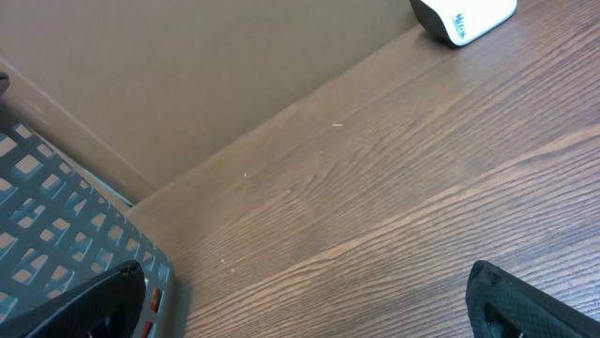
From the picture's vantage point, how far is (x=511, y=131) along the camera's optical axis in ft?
0.873

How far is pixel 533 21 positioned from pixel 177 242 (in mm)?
560

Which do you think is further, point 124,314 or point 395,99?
point 395,99

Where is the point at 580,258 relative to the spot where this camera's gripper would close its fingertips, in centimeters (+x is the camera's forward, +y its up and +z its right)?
(8.2, -1.9, 16.6)

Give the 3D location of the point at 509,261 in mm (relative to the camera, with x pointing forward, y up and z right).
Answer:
(197, -60, 136)

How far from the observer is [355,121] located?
42.5 cm

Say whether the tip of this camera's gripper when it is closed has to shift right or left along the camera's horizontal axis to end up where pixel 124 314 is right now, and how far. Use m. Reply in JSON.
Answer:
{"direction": "left", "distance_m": 0.048}

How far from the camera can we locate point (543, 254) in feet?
0.620

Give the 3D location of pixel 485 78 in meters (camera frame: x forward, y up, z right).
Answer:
(0.335, 0.101, 0.204)

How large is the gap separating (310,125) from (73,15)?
0.453 meters

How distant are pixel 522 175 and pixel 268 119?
462mm

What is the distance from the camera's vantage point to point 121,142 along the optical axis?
679 mm

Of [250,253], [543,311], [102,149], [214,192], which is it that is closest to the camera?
[543,311]

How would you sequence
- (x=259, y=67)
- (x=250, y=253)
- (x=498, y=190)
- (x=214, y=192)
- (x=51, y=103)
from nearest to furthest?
(x=498, y=190) < (x=250, y=253) < (x=214, y=192) < (x=259, y=67) < (x=51, y=103)

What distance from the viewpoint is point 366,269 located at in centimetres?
25.3

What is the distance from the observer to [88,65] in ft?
1.877

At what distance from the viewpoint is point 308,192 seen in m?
0.370

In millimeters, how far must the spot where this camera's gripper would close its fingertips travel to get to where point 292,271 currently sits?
214

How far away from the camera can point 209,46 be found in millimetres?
553

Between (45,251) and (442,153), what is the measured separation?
1.192 feet

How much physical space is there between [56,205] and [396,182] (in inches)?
12.53

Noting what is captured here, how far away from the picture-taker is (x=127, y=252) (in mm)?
322

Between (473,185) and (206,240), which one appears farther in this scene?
(206,240)

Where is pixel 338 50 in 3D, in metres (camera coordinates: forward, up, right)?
(0.562, 0.221, 0.070)

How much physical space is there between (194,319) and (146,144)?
477 millimetres

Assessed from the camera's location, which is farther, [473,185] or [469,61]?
[469,61]

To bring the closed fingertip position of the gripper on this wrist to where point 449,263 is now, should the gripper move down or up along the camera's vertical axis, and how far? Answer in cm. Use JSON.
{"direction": "down", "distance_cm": 3.4}
